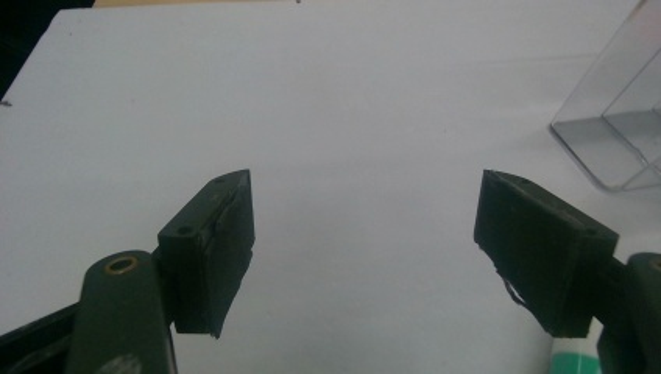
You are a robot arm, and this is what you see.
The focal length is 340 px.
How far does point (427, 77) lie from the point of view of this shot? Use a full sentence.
The distance between the camera and point (427, 77) comes out to 25.2 centimeters.
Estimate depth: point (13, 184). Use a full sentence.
From the look of it, point (13, 184) is 17.8 centimeters from the camera.
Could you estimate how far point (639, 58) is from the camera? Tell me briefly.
In camera coordinates, point (639, 58) has a depth of 16.5 centimeters.
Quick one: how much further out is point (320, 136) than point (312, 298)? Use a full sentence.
The depth gap between point (312, 298) and the farther point (320, 136) is 6.1 centimeters.
